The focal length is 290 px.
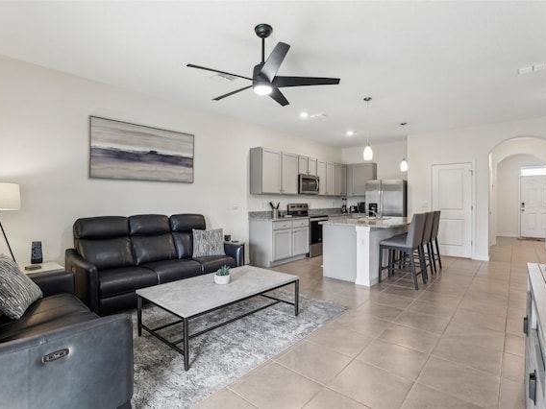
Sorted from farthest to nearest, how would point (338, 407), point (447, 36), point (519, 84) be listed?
1. point (519, 84)
2. point (447, 36)
3. point (338, 407)

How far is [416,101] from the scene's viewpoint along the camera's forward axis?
174 inches

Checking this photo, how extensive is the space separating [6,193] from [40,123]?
39.6 inches

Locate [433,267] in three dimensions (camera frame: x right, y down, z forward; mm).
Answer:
(2758, 1088, 5104)

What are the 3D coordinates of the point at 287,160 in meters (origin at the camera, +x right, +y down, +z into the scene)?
(0.30, -0.91, 6.05)

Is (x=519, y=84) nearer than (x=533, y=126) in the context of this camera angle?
Yes

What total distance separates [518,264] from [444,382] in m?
4.95

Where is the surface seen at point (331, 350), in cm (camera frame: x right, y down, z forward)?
(47, 120, 238)

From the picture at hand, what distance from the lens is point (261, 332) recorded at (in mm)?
2693

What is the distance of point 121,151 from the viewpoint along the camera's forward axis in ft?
12.5

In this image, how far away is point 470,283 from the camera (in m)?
4.31

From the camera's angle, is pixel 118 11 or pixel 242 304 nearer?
pixel 118 11

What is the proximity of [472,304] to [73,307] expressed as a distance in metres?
4.04

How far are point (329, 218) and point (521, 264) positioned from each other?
3666 mm

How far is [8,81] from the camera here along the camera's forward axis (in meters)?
2.95

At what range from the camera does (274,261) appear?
5.35 m

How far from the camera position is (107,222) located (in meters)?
3.46

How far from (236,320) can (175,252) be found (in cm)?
152

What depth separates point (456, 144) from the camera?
616 centimetres

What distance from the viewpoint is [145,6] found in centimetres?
220

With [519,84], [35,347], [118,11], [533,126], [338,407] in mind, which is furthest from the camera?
[533,126]

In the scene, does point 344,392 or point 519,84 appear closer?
point 344,392

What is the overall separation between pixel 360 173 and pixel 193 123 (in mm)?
4837
